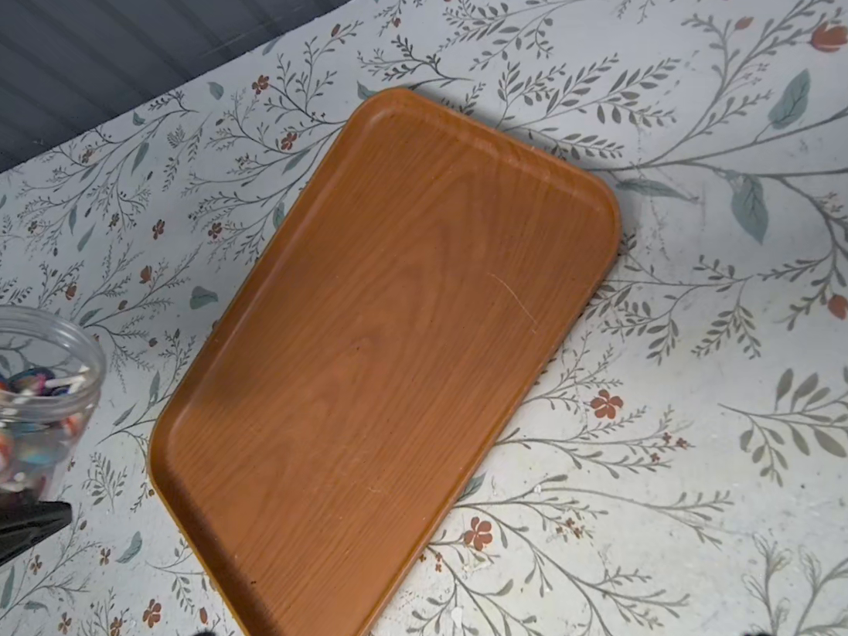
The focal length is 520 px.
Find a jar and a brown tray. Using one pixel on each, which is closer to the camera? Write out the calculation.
Jar: pixel (2, 406), depth ≈ 19.6 cm
Brown tray: pixel (425, 277), depth ≈ 31.5 cm
Comparison: 19.6 < 31.5
Closer: jar
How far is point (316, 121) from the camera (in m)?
0.397
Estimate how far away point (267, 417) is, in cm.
34.2
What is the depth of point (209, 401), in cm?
36.8
